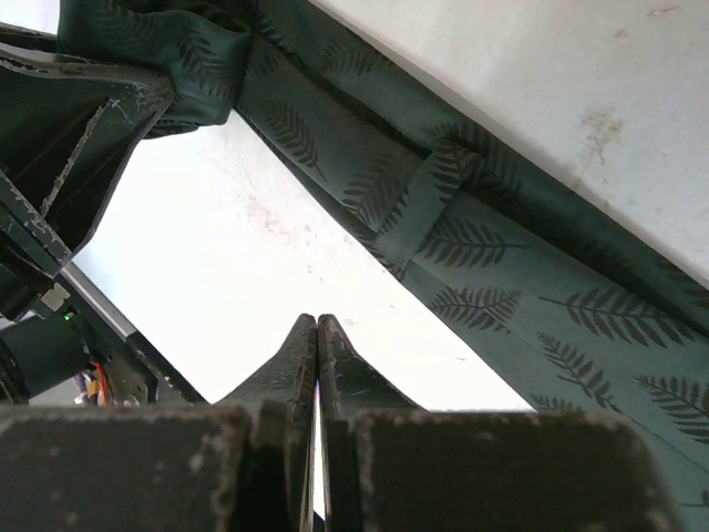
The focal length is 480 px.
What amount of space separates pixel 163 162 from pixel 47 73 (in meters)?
0.140

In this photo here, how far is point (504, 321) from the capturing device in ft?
0.539

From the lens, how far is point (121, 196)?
11.84 inches

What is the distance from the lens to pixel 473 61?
150 millimetres

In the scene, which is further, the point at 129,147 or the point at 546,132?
the point at 129,147

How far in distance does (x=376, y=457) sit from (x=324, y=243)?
18.3cm

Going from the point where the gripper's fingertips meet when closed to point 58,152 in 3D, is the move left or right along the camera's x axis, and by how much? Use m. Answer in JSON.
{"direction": "left", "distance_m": 0.081}

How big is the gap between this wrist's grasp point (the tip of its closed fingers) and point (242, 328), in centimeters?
13.7

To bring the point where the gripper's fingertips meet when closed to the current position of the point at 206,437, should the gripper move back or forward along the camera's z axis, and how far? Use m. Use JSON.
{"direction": "back", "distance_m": 0.117}

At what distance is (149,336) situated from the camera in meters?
0.346

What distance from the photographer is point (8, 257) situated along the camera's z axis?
0.417ft

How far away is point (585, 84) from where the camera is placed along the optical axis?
136 mm

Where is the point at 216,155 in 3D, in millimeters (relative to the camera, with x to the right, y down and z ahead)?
(-69, -55, 233)

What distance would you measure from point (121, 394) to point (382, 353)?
11.40 inches

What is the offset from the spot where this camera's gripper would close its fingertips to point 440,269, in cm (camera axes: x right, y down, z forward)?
(4.2, -1.7, 2.0)

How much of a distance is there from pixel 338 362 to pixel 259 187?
0.143 metres

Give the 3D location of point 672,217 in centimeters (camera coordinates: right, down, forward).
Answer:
(8.7, -1.3, 13.6)

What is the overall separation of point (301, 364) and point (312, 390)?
0.012 meters

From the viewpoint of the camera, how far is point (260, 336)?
265mm

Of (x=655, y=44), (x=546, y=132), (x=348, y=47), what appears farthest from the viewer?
(x=348, y=47)

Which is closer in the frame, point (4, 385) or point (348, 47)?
point (348, 47)

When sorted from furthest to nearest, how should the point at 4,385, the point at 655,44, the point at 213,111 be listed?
the point at 4,385
the point at 213,111
the point at 655,44

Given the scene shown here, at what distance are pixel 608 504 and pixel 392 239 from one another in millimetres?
145

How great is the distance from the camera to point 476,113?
0.156m

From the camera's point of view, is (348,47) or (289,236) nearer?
(348,47)

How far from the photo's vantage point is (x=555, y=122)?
14.4 cm

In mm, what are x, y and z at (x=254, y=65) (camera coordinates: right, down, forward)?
(-41, -81, 190)
